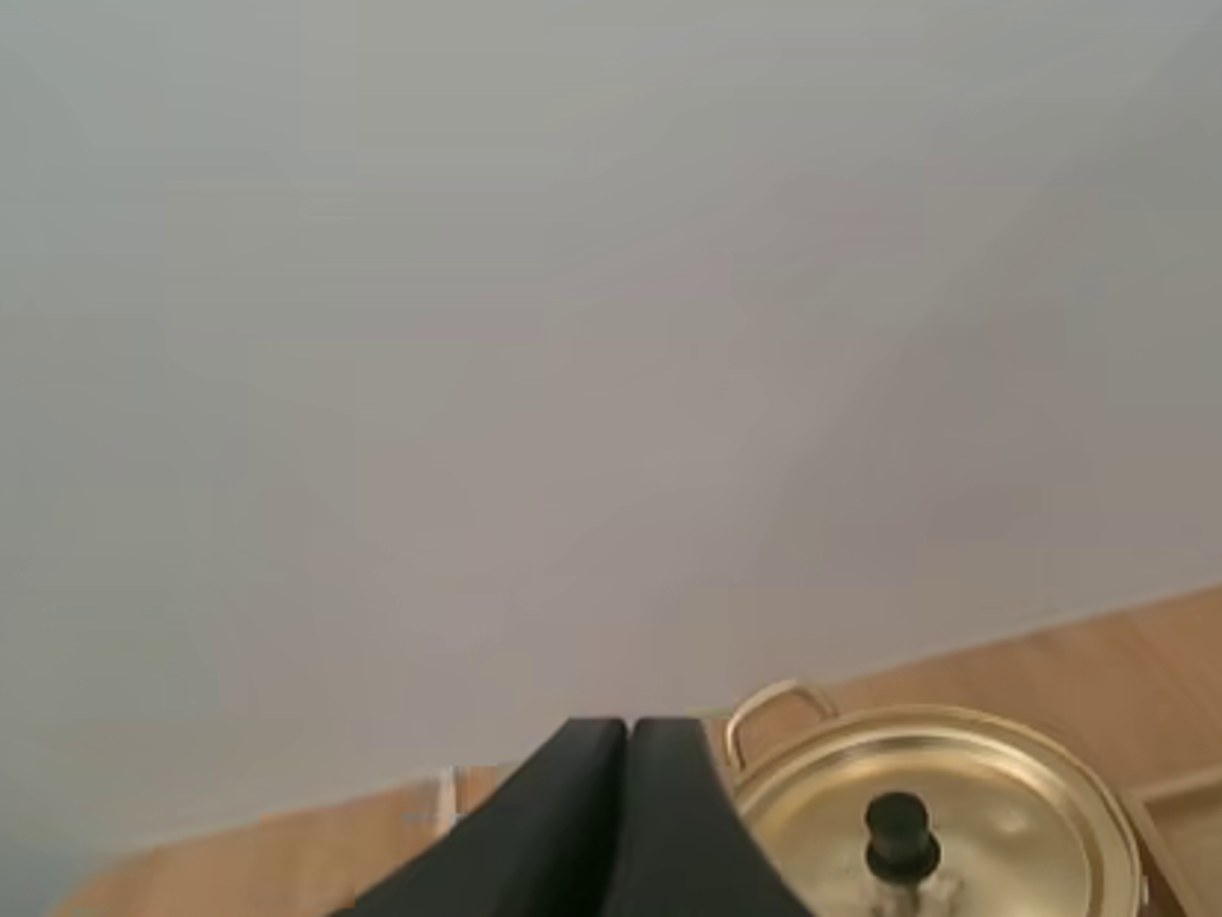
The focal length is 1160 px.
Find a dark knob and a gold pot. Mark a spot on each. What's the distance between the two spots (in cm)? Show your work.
Dark knob: at (900, 853), depth ≈ 41.5 cm
Gold pot: at (992, 894), depth ≈ 41.4 cm
Difference across the image ≈ 3.6 cm
Depth difference = 41.5 - 41.4 = 0.1 cm
Straight-line distance = √(difference across the image² + depth difference²) = √(3.6² + 0.1²) = 3.6 cm
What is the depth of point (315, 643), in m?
0.581
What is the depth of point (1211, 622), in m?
0.622
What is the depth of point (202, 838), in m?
0.622
